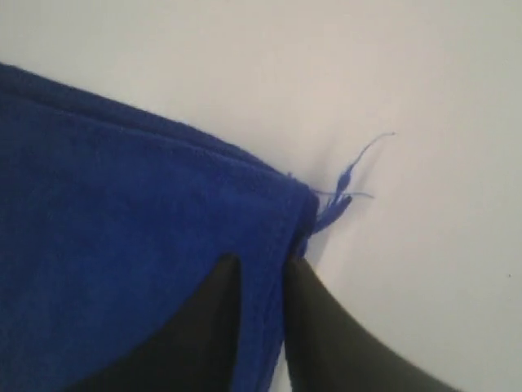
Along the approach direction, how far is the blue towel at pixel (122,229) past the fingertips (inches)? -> The fingertips would come level with the blue towel at pixel (122,229) after a forward move of 2.2 inches.
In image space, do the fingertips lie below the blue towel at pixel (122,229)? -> Yes.
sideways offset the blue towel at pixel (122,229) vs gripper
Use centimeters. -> The lateral shift required before the jaws line up with the blue towel at pixel (122,229) is 5.9 centimeters to the left.
